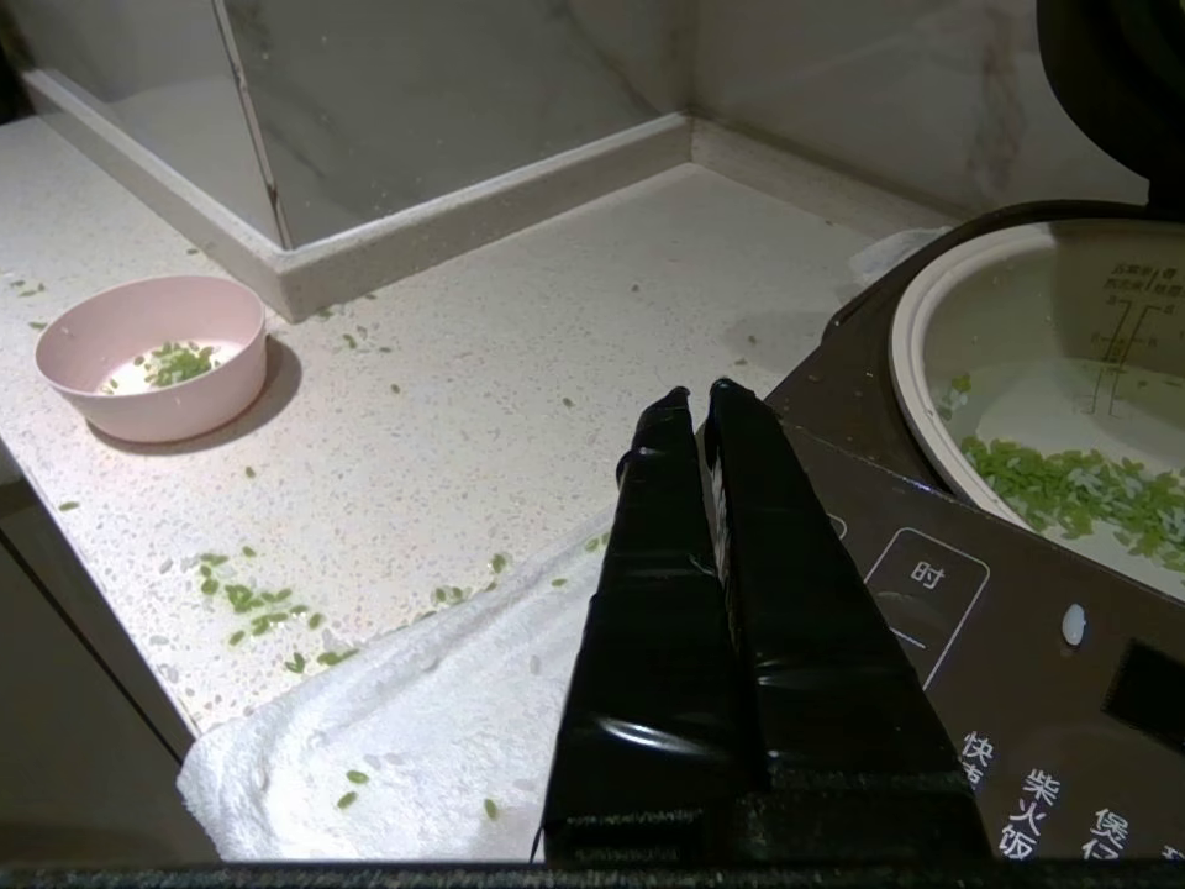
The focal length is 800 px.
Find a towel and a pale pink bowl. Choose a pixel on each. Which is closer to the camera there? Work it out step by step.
Towel: at (417, 730), depth ≈ 32.4 cm
Pale pink bowl: at (148, 313), depth ≈ 48.7 cm
Compare the depths: 32.4 < 48.7
Closer to the camera: towel
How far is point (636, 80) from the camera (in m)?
0.677
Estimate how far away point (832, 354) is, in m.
0.266
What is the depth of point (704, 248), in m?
0.633
